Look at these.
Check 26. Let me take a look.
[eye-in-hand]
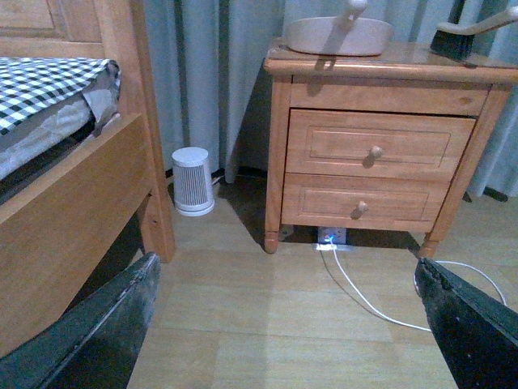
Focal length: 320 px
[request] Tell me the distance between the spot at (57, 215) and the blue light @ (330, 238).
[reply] 68.2 centimetres
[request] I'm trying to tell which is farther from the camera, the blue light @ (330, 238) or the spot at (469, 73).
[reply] The blue light @ (330, 238)
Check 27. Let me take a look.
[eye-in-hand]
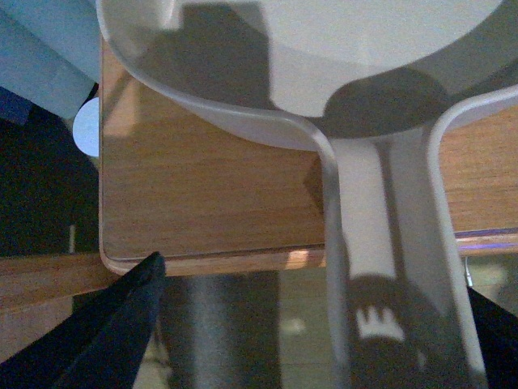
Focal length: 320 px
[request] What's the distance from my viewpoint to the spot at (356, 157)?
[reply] 10.7 centimetres
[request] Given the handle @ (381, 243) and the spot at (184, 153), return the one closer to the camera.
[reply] The handle @ (381, 243)
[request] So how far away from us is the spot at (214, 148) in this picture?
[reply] 17.8 centimetres
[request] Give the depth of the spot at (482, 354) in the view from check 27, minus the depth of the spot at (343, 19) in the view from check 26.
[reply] -51.5 centimetres
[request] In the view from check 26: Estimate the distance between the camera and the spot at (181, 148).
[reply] 95.2 centimetres
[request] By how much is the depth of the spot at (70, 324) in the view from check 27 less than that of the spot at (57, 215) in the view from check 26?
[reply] 30.9 centimetres
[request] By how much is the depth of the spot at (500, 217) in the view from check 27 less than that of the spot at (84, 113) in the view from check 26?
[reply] 33.4 centimetres
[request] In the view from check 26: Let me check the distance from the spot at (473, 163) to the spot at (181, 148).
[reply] 74.2 centimetres
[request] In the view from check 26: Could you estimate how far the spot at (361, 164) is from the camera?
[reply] 71.1 centimetres
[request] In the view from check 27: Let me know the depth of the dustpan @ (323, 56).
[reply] 16.7 centimetres
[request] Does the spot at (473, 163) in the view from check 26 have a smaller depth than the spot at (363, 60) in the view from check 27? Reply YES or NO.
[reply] NO
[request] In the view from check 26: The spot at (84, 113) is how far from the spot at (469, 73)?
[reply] 66.6 centimetres
